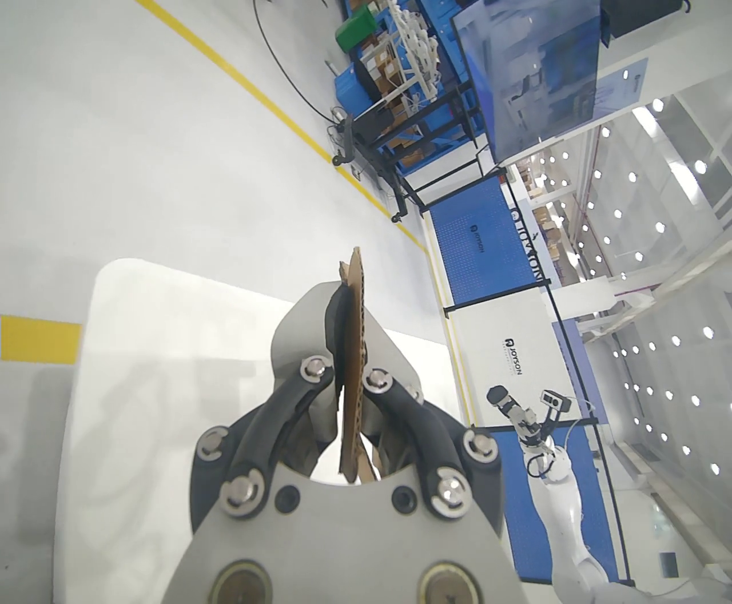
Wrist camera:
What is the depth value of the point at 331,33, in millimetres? Approximately 3007 millimetres
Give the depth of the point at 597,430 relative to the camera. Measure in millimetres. Approximately 2370 millimetres
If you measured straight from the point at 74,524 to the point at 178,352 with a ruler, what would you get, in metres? Approximately 0.136 metres
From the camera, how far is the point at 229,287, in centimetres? Approximately 31.2 centimetres
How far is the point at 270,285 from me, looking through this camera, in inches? Approximately 47.2 inches
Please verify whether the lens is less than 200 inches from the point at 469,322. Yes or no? Yes
